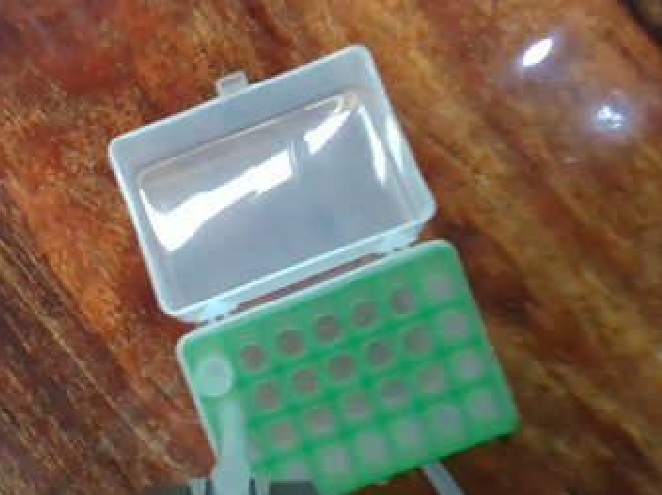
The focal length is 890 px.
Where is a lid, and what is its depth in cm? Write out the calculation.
Location: (272, 181)
Opposite edges: (137, 229), (399, 128)
Apparent size = sqrt((399 - 137)^2 + (229 - 128)^2) = 281 px
Actual size: about 14.7 cm
Depth = focal length * actual size / apparent size = 890 * 14.7 / 281 = 46.6 cm
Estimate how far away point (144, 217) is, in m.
0.48
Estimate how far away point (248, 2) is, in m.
0.49
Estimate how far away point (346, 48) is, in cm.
46.2
